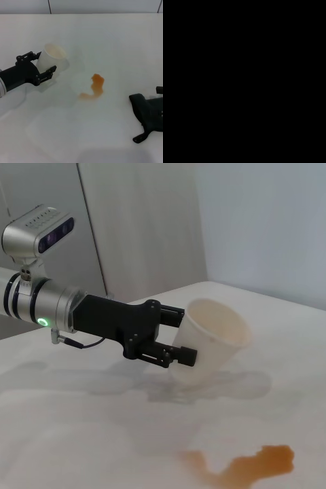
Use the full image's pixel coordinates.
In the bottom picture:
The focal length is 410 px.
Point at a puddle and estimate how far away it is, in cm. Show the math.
Location: (245, 465)
Opposite edges: (192, 471), (294, 464)
Size in the image = sqrt((294 - 192)**2 + (471 - 464)**2) = 102 px
Real size ~ 8.2 cm
Distance = focal length * real size / size in the image = 410 * 8.2 / 102 = 33.0 cm
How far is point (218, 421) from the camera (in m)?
0.410
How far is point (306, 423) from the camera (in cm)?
38.5
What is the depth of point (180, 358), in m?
0.430
